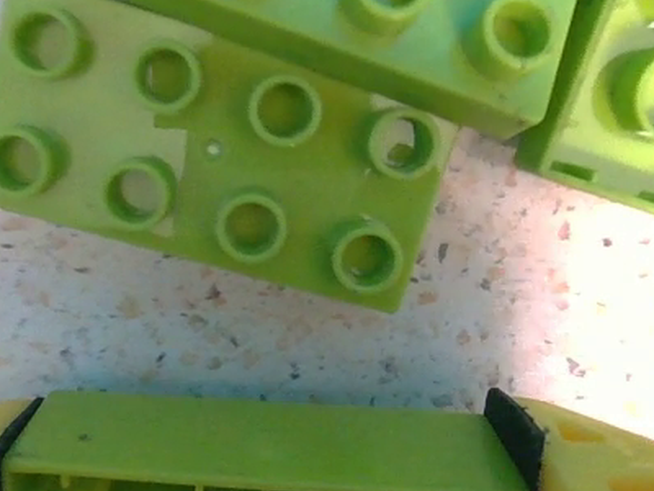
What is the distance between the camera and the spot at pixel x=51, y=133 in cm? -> around 8.0 cm
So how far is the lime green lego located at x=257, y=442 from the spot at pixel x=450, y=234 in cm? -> around 4.3 cm
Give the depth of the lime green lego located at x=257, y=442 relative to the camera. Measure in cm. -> around 8.5 cm
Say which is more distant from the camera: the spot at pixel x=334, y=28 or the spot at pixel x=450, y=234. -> the spot at pixel x=450, y=234
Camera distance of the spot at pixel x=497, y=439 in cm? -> around 8.8 cm
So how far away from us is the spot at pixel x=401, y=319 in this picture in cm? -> around 10.3 cm
